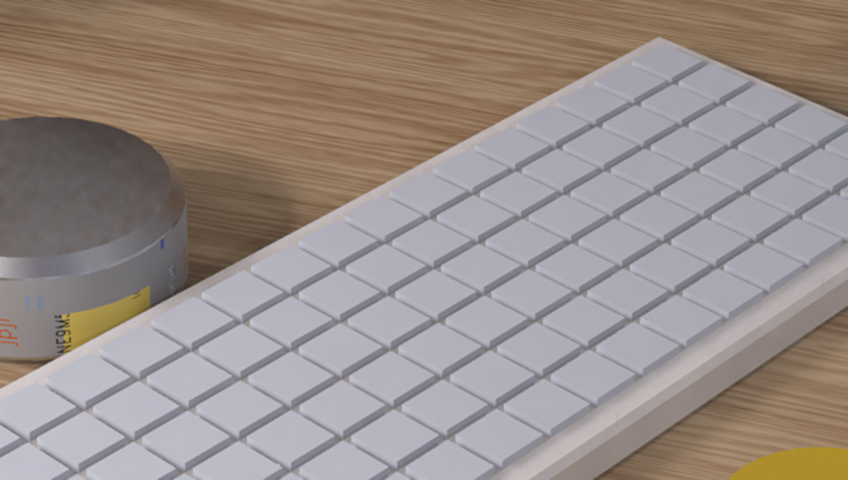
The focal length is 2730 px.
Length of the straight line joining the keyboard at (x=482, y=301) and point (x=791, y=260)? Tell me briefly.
My estimate is 9.2 centimeters.
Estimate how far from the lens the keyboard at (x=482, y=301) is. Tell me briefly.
Looks like 75.6 centimeters.
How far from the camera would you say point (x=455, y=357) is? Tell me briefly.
That's 73.3 centimeters.
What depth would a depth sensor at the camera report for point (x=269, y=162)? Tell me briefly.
Somewhere near 85.1 centimeters.
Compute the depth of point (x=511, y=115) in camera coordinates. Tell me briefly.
Roughly 87.9 centimeters.
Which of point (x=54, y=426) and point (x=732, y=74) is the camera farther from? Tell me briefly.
Farther: point (x=732, y=74)
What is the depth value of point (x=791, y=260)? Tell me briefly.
Approximately 77.8 centimeters.
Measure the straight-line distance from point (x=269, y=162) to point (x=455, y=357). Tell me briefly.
Looks like 14.2 centimeters.
